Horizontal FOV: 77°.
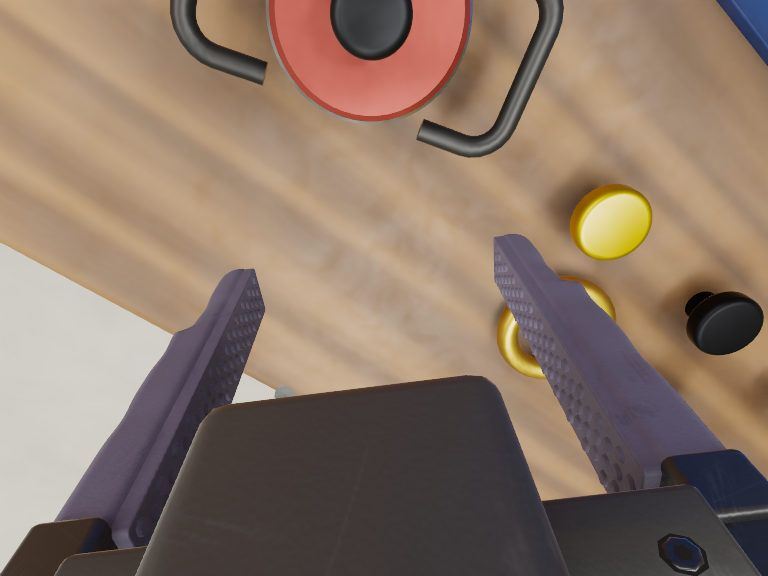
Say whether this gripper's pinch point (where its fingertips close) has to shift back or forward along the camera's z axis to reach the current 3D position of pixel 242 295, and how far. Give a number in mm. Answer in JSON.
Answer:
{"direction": "back", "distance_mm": 19}

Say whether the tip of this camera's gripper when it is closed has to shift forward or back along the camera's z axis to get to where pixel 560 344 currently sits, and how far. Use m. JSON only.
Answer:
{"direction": "back", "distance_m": 0.061}

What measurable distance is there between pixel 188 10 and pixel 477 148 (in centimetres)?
13.2

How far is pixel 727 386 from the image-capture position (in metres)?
0.357

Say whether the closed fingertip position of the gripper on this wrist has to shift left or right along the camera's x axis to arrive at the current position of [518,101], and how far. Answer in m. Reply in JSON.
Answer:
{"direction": "right", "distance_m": 0.061}

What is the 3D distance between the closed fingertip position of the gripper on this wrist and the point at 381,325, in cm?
15.4

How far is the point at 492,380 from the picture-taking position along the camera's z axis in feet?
1.133

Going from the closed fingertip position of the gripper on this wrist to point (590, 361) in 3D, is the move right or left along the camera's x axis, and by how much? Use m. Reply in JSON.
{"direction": "right", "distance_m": 0.045}

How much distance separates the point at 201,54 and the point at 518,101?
13.5 cm

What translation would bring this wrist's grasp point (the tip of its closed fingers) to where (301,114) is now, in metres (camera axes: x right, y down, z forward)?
(-0.041, -0.087, 0.088)

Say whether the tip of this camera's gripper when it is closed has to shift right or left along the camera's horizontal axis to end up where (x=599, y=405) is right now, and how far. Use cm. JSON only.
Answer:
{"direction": "right", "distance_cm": 4.2}

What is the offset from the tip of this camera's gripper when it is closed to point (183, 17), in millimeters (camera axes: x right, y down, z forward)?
(-77, -102, 24)

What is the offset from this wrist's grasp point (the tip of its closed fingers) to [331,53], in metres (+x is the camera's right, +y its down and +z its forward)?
(-0.017, -0.084, 0.017)

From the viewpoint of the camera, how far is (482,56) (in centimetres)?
24.7

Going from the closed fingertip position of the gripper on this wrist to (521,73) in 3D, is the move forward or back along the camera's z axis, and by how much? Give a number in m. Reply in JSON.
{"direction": "forward", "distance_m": 0.041}

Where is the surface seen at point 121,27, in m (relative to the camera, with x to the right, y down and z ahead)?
(-0.127, -0.126, 0.235)

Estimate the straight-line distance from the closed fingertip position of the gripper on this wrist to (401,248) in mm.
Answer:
128

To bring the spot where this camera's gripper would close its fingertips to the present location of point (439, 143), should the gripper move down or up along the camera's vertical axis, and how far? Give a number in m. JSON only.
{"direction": "up", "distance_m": 0.061}

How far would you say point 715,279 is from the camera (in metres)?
0.314
